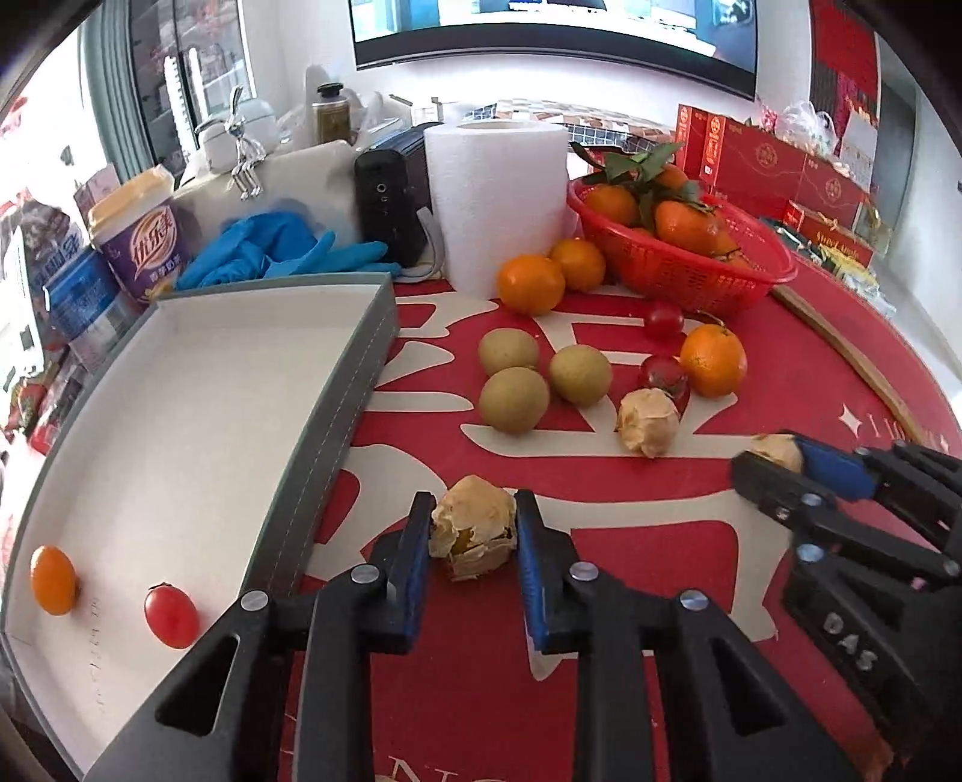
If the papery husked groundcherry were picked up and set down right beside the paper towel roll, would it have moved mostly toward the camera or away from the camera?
away from the camera
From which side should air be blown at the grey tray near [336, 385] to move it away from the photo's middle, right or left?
right
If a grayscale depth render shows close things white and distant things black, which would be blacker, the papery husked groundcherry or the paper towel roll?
the paper towel roll
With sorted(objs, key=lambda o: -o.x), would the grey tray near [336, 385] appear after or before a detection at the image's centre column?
after
